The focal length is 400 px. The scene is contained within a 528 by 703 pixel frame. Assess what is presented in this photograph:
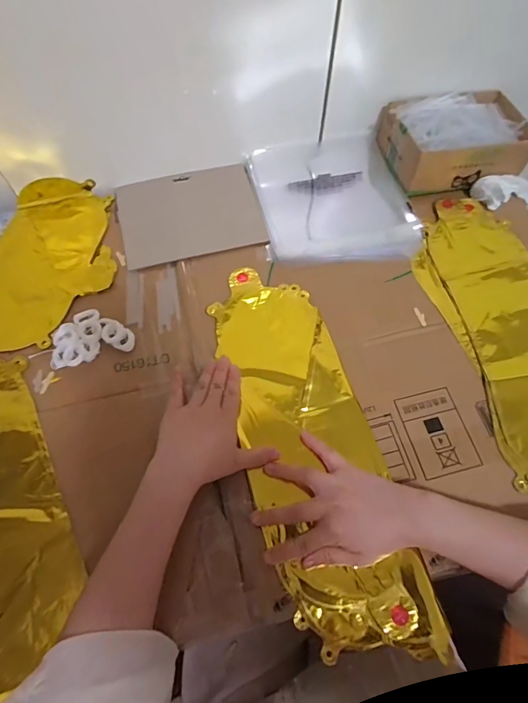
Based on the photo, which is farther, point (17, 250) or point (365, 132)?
point (365, 132)

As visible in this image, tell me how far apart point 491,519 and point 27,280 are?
0.60 metres

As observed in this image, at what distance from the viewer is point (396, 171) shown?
60.4 cm

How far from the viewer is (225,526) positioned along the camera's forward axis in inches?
15.73

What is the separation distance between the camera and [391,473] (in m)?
0.42

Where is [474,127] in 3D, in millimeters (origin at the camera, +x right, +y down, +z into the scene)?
(299, -319, 564)

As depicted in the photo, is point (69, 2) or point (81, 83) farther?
point (81, 83)

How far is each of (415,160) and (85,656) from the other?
0.65 metres

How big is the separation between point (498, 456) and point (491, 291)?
21.5 cm

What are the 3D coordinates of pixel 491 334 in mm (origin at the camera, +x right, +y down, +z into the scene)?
(282, -20, 490)

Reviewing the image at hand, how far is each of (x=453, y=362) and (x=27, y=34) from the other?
614 mm

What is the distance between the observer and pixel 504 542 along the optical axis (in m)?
0.36

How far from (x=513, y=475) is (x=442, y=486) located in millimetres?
79

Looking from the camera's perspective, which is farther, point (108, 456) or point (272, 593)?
point (108, 456)

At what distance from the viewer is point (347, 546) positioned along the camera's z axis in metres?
0.36

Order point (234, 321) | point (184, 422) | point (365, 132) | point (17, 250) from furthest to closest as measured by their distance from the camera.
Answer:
point (365, 132) → point (17, 250) → point (234, 321) → point (184, 422)

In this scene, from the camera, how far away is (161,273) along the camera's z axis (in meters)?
0.53

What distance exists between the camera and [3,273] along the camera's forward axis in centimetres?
52.9

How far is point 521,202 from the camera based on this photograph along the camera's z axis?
0.59 metres

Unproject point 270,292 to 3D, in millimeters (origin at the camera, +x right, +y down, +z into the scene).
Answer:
(8, -76, 513)

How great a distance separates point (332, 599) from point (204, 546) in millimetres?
130

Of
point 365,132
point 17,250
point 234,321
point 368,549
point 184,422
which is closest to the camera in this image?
point 368,549

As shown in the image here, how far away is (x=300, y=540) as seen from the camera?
37.3cm
